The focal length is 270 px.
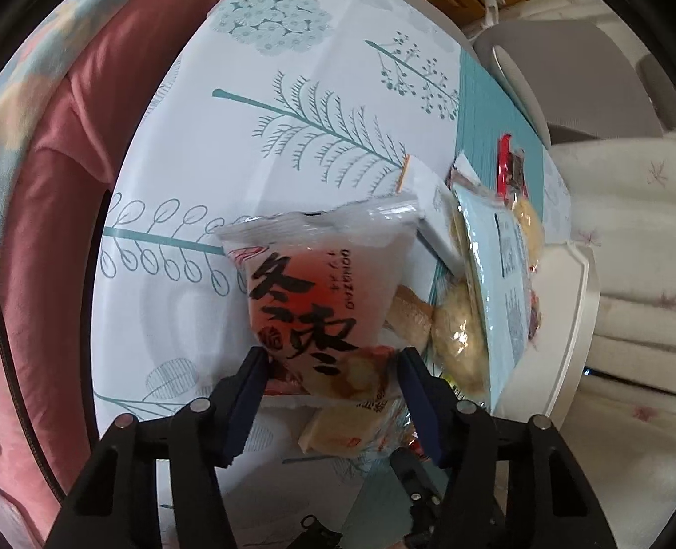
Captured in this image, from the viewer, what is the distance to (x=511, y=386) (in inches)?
10.05

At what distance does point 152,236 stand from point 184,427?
91 mm

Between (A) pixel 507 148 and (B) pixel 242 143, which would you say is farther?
(A) pixel 507 148

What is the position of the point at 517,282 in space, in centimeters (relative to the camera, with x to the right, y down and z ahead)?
(13.8, 0.5, 17.8)

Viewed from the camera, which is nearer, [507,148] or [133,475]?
[133,475]

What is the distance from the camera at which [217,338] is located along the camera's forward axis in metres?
0.129

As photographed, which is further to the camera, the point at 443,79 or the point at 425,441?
the point at 443,79

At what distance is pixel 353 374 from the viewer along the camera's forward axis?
4.02 inches

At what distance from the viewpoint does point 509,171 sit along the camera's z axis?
0.758 ft

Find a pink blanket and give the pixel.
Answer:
(65,161)

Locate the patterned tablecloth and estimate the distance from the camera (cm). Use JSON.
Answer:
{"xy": [286, 84], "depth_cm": 13.2}

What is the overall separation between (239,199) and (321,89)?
8.8 cm

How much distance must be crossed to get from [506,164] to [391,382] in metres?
0.255

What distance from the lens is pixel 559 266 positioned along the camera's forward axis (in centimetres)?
24.5

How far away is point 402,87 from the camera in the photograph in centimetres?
17.2

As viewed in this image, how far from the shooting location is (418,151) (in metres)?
0.183

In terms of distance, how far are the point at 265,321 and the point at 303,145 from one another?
10.0 cm

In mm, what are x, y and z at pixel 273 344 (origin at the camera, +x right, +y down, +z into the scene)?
(-24, 27, 101)

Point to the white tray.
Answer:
(571, 321)

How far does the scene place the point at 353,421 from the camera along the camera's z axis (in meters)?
0.159
